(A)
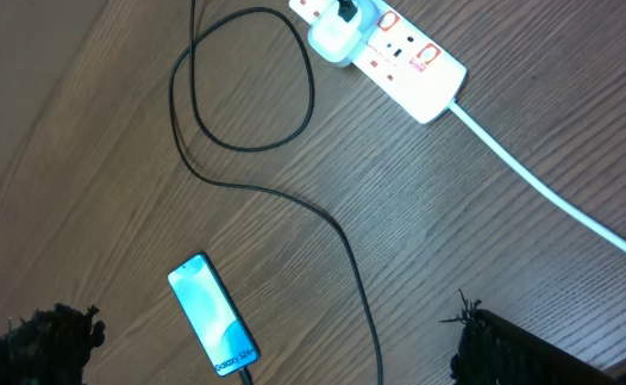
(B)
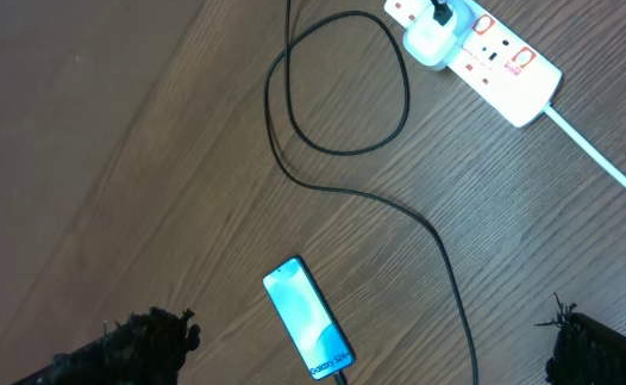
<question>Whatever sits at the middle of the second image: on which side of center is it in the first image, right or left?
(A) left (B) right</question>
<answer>(A) left</answer>
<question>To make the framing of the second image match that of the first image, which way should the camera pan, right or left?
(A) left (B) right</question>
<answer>(B) right</answer>
